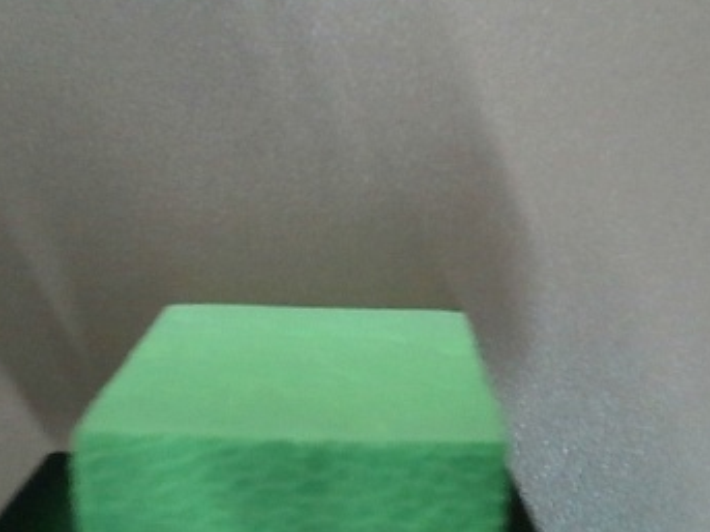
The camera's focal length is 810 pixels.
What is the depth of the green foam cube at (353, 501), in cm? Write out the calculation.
True span ≈ 5.8 cm
Endpoints: (75, 501), (504, 501)
Span in the image = 504 − 75 = 429 px
Depth = focal length × true span ÷ span in the image = 810 × 5.8 ÷ 429 = 11.0 cm
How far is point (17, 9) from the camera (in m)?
0.157
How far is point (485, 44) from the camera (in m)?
0.157
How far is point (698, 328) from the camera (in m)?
0.166
